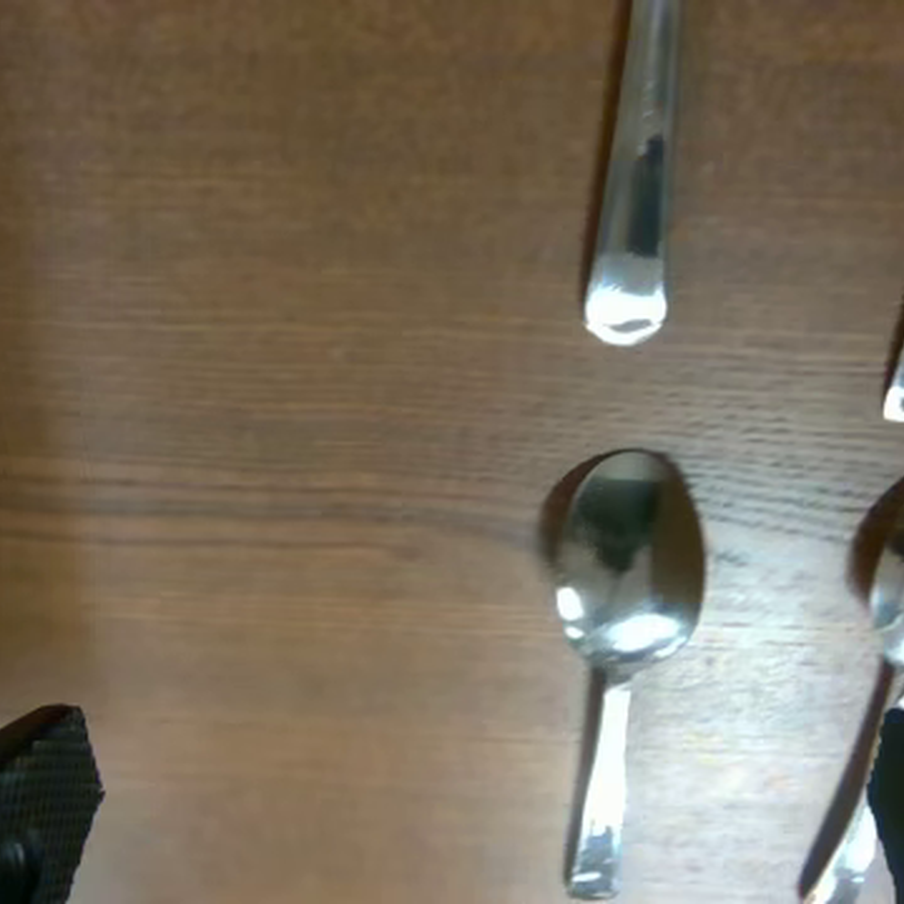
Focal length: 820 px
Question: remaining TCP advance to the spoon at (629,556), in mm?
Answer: 123 mm.

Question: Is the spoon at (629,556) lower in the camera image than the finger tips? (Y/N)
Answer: N.

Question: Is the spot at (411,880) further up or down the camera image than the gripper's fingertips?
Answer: Down.

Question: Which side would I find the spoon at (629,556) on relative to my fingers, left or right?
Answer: Right.

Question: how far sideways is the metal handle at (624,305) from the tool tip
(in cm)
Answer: 3.6 cm to the right.

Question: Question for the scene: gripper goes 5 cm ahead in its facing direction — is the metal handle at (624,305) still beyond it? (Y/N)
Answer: Y.

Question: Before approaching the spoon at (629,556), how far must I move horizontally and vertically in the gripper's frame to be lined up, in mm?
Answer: 42 mm to the right / 51 mm down.

